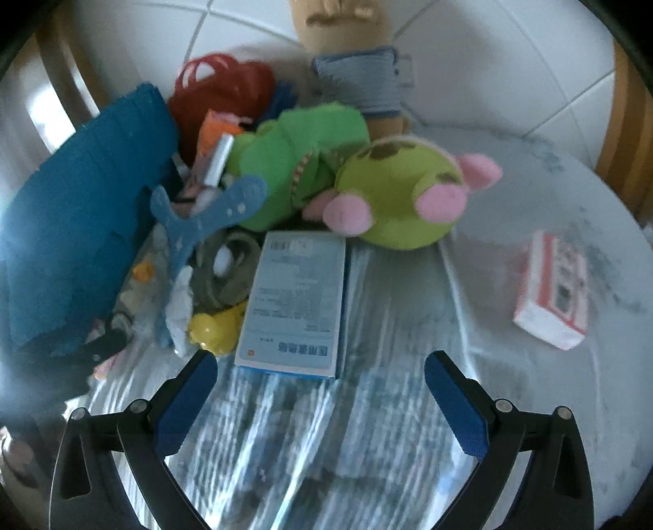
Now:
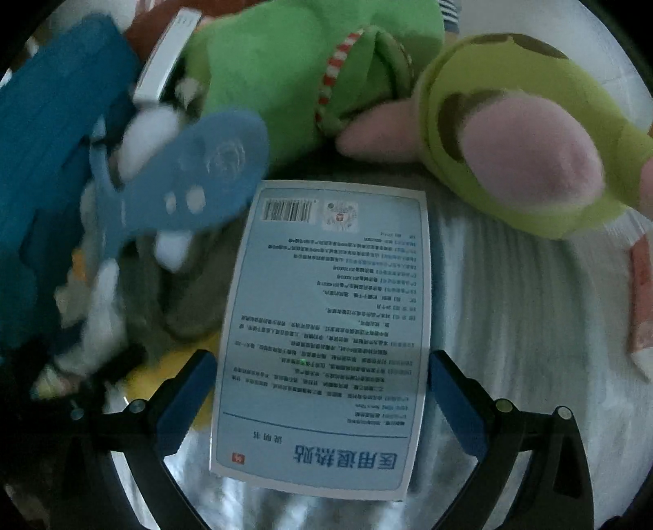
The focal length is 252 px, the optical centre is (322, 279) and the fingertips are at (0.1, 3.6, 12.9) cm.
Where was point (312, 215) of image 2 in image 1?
[291, 246]
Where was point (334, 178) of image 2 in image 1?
[303, 231]
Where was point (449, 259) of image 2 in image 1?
[354, 267]
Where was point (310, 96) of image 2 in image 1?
[287, 190]
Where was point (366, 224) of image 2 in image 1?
[315, 250]
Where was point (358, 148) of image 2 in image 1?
[311, 216]
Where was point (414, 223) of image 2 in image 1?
[337, 250]
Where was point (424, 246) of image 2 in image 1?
[341, 260]
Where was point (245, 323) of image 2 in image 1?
[261, 291]
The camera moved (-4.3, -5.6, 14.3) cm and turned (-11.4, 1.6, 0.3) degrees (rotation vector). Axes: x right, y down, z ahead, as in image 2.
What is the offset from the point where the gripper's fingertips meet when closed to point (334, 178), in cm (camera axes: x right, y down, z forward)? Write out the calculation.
Match in image 1: (303, 231)
Lens distortion: small
Corrected for the turn = (303, 231) rotated by (11.4, -1.6, -0.3) degrees = (294, 176)
Parallax in x = 294 - 334 = -40 px
Pixels from centre = 294 - 322 = -28 px
Depth = (focal length * move right - pixels from centre * move ahead) / parallax = (252 * (-4.3) - (-28) * 14.3) / (-40) = (-1083.6 - (-400.4)) / (-40) = -683.2 / (-40) = 17.1 cm
Right of the camera ≈ 0.9 cm
Down from the camera ≈ -7.2 cm
Offset = (right, down, depth) - fingertips = (0.9, -7.2, 17.1) - (0.1, 3.6, 12.9) = (0.8, -10.8, 4.2) cm
Between the fingers? no
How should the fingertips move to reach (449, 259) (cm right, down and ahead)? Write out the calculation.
Match in image 1: (354, 267)
Lens distortion: too large to triangulate
Depth ≈ 13.7 cm
Right of the camera ≈ 7.7 cm
Down from the camera ≈ -1.2 cm
Offset = (right, down, depth) - fingertips = (7.7, -1.2, 13.7) - (0.1, 3.6, 12.9) = (7.6, -4.8, 0.8) cm
Between the fingers? no
